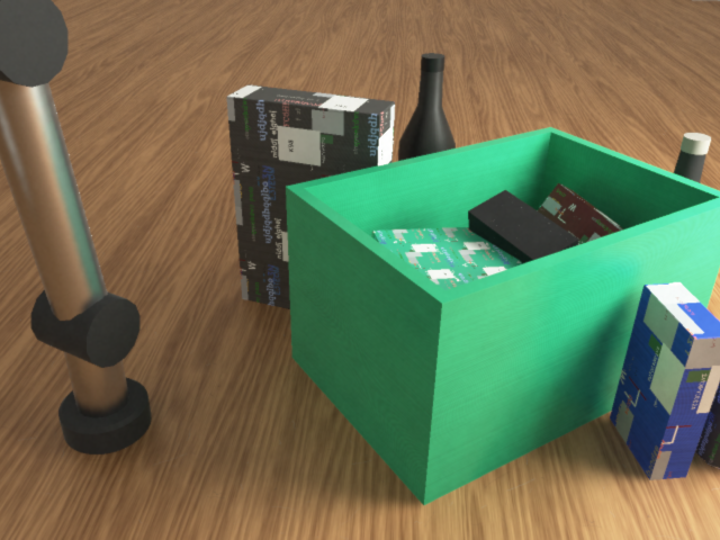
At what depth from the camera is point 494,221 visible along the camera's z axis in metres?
0.74

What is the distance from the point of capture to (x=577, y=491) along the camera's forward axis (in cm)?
66.3

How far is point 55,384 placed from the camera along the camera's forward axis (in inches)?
30.74

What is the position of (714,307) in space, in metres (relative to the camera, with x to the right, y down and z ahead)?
(0.474, 0.050, 0.947)

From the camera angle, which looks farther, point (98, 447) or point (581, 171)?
point (581, 171)

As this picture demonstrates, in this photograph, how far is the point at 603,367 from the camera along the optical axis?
71.1cm

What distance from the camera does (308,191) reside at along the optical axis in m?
0.72

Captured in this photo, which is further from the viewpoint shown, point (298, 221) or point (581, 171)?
point (581, 171)

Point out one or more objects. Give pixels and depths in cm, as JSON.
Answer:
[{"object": "box", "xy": [668, 379], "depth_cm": 63.5}, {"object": "block", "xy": [518, 228], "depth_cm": 72.6}]

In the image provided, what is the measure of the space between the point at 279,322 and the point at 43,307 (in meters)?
0.32

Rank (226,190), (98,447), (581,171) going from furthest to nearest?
1. (226,190)
2. (581,171)
3. (98,447)

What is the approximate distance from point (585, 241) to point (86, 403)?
56.9 cm

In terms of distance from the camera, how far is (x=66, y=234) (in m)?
0.58

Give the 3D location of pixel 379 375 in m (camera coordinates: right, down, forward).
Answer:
(0.018, 0.098, 0.652)

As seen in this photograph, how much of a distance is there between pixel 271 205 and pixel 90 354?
308 millimetres

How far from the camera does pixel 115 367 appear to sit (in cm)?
67.2

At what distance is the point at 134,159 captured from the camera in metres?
1.38

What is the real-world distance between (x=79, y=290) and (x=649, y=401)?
0.53 metres
